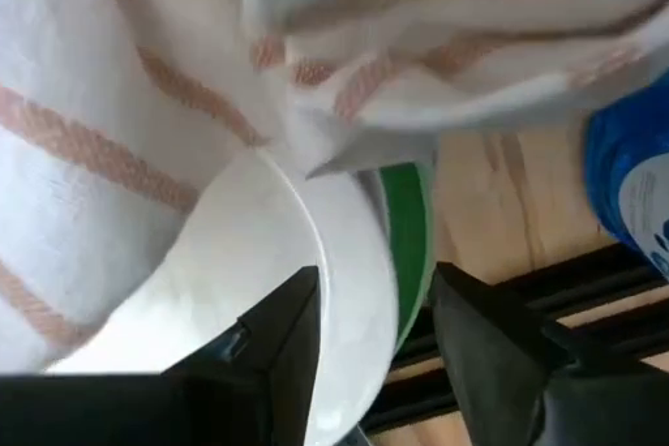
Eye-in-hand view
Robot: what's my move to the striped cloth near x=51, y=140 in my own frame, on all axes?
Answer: Left by 6.6 cm / up by 4.1 cm / back by 1.3 cm.
